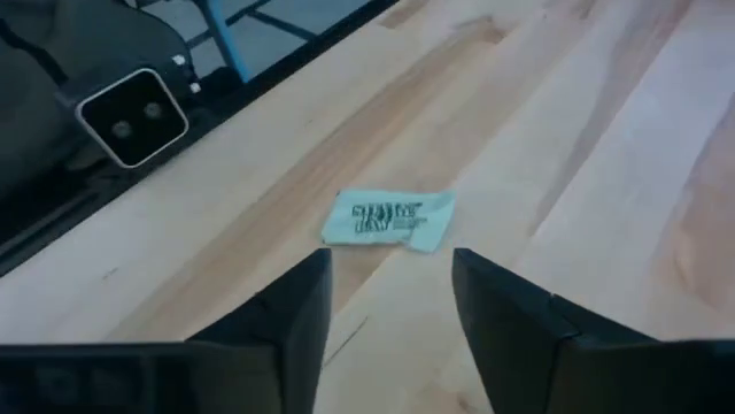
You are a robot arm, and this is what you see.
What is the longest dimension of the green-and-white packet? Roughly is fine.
Looks like 6cm.
